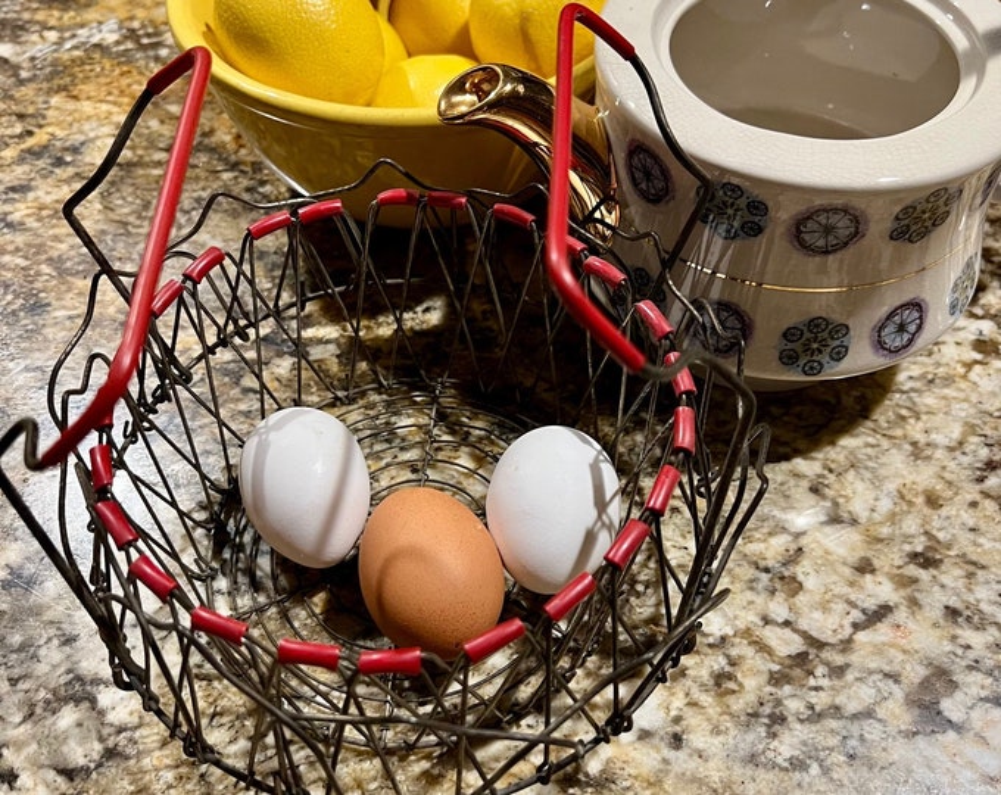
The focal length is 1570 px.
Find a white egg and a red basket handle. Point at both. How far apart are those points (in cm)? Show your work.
White egg: at (552, 507), depth ≈ 48.9 cm
Red basket handle: at (150, 251), depth ≈ 41.9 cm
Offset across the image ≈ 13.2 cm
Depth offset = 48.9 - 41.9 = 7.0 cm
Total distance = √(offset across the image² + depth offset²) = √(13.2² + 7.0²) = 14.9 cm
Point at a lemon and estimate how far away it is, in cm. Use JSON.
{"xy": [418, 80], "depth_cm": 59.8}
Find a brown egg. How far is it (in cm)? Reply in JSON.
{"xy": [430, 571], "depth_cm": 47.9}
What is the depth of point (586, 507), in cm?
48.9
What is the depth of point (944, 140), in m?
0.492
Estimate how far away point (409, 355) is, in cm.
61.4
